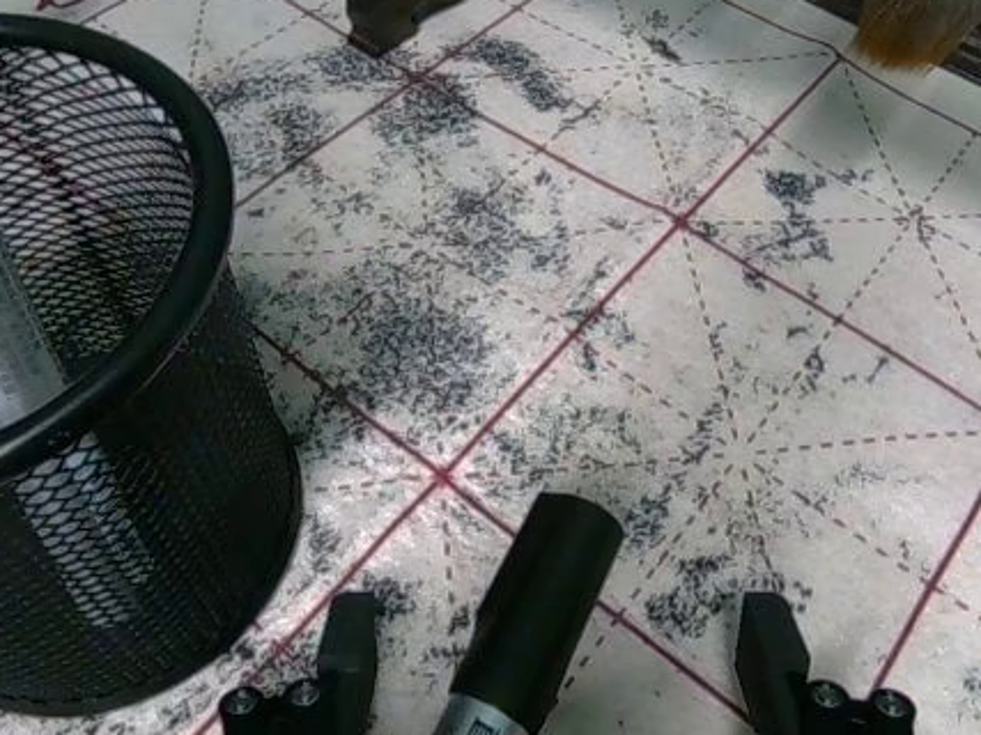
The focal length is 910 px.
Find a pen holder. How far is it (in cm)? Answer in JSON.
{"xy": [83, 563], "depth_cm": 13.1}
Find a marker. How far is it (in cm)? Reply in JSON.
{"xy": [527, 648], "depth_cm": 16.9}
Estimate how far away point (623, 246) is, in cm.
24.6
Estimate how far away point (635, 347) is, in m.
0.227
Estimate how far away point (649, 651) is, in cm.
18.5
